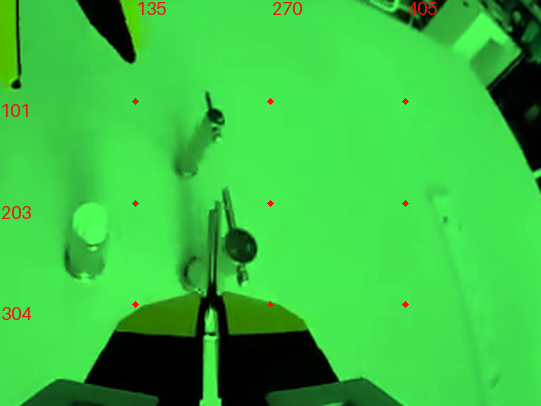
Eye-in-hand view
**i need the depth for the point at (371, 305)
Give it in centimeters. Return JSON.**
{"estimate_cm": 29.2}

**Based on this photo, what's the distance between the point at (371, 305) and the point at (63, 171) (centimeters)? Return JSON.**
{"estimate_cm": 26.1}

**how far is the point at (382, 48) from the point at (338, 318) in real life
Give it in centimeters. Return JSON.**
{"estimate_cm": 48.6}

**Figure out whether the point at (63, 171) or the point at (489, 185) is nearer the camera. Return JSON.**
{"estimate": "point at (63, 171)"}

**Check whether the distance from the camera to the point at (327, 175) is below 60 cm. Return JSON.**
{"estimate": true}

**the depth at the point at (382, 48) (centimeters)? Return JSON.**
{"estimate_cm": 56.9}

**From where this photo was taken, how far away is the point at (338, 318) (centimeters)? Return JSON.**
{"estimate_cm": 26.9}

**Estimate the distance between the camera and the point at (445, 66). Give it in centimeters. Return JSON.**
{"estimate_cm": 72.8}

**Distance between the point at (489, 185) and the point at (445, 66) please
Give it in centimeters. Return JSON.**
{"estimate_cm": 33.5}

